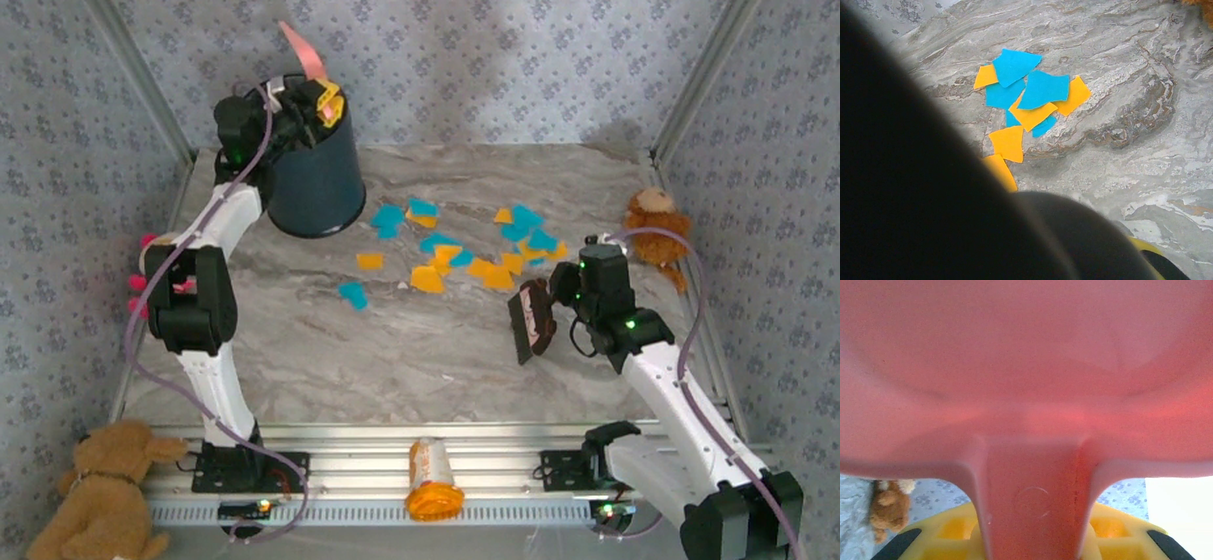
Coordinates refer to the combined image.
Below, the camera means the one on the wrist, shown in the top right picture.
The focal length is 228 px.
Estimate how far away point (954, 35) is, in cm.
43.5
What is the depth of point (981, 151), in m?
0.32
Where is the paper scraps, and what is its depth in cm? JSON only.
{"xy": [1027, 99], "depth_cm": 30.9}
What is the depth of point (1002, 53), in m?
0.37
